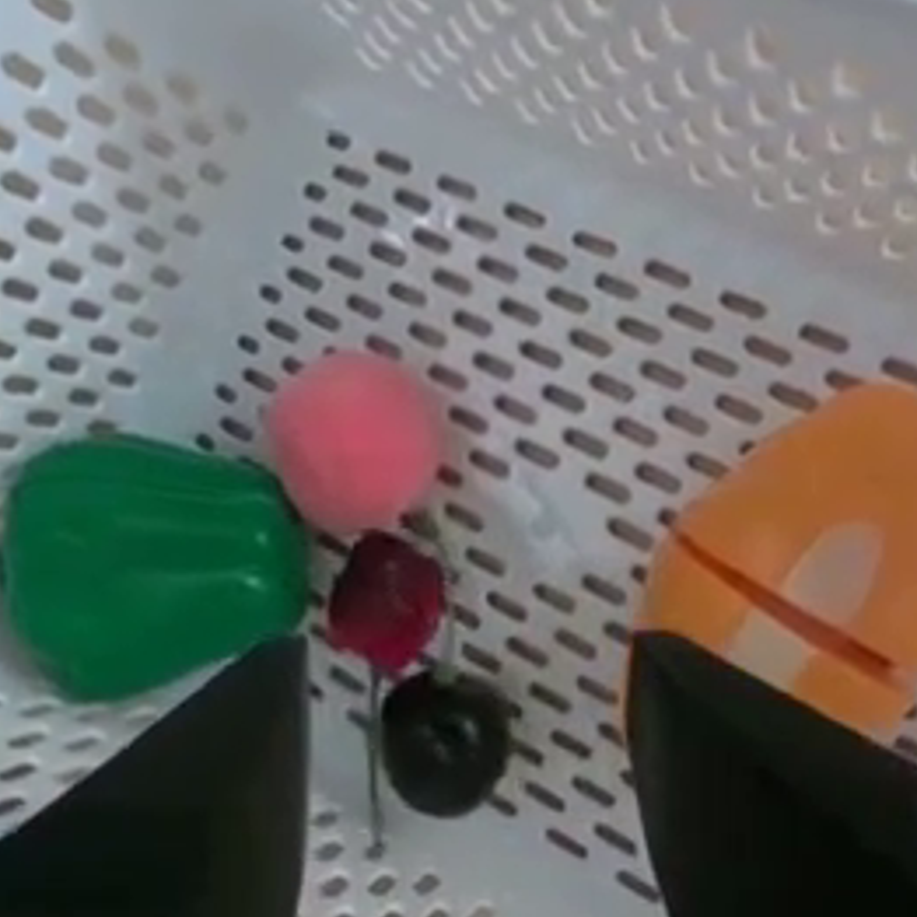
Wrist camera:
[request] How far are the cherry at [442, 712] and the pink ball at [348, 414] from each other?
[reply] 0.055 m
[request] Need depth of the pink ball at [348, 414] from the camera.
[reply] 0.197 m
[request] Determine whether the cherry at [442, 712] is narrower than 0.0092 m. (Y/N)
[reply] N
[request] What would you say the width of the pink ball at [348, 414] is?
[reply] 0.030 m
